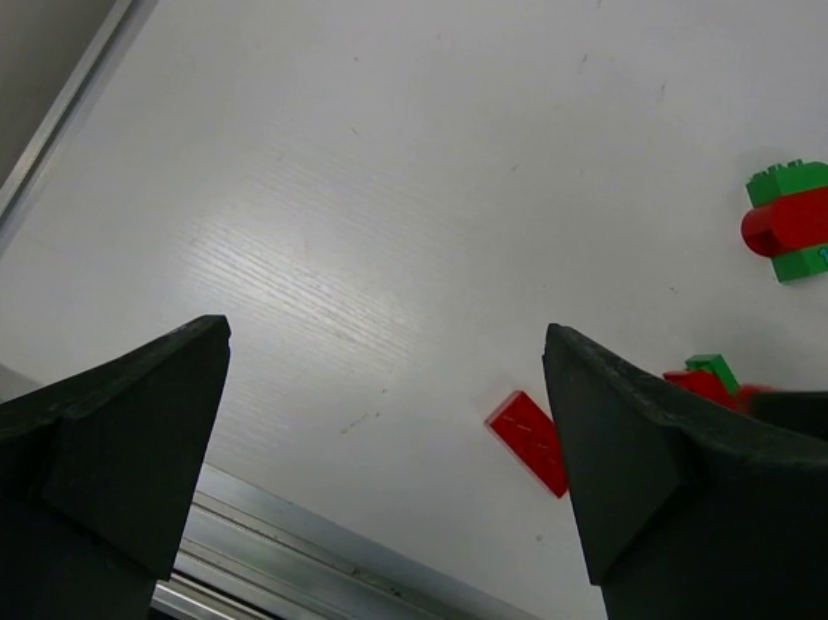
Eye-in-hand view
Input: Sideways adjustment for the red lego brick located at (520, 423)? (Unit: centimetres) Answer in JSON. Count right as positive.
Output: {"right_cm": 7.8}
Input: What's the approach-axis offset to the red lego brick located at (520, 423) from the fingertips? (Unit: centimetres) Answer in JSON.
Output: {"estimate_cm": 7.9}
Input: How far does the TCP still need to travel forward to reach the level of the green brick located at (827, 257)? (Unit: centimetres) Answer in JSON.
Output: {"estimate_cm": 17.7}
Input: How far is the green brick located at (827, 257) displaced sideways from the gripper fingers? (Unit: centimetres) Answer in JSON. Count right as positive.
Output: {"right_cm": 29.2}
